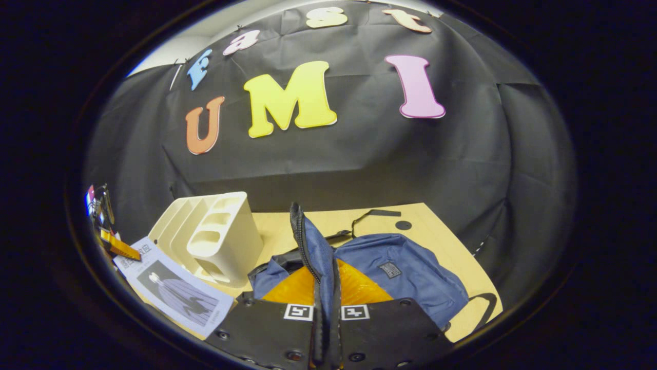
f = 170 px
Prompt: Which is farther from the spot the photo was taken from, the blue schoolbag at [405, 277] or the black strap at [389, 213]?
Response: the black strap

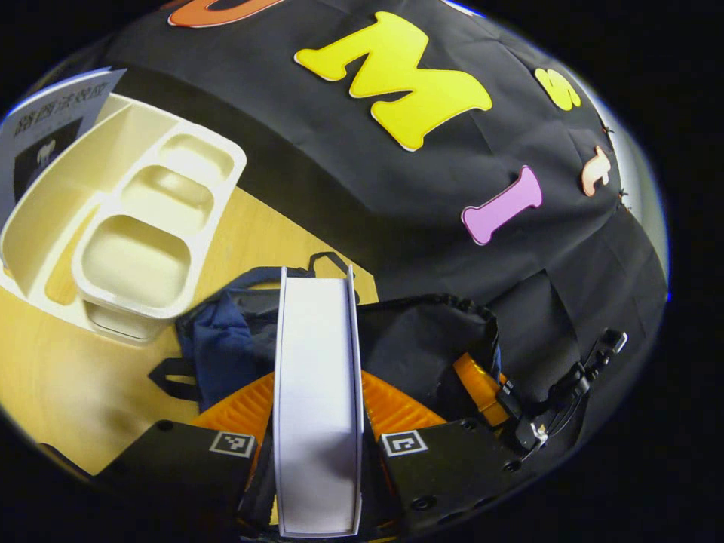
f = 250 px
Prompt: Which is farther from the spot the photo was taken from, the white book at [317, 377] or the cream bookshelf at [136, 225]?
Response: the cream bookshelf

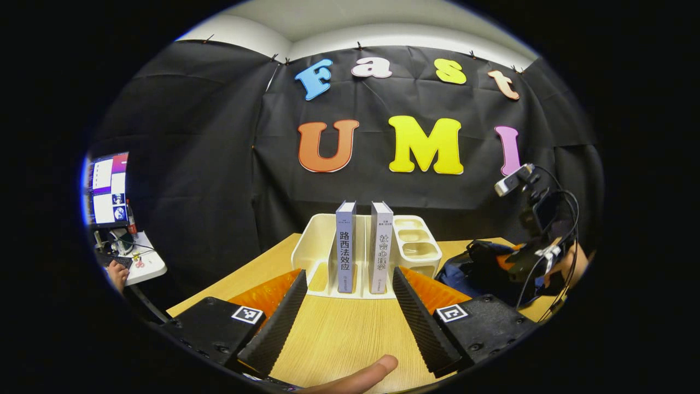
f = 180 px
Prompt: Which is farther from the spot the photo was taken from, the cream plastic bookshelf at [314, 251] or point [405, 289]?
Response: the cream plastic bookshelf at [314, 251]

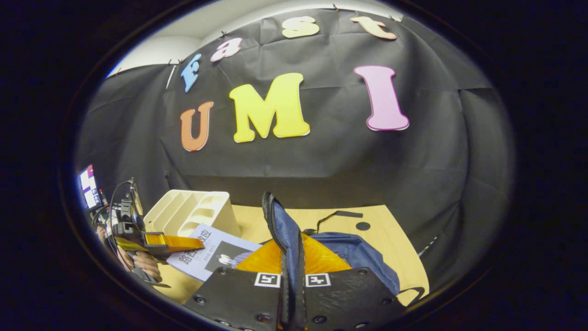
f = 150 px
Prompt: Which is farther from the spot the photo was taken from, point [213, 187] or the bookshelf at [193, 211]?
Response: point [213, 187]

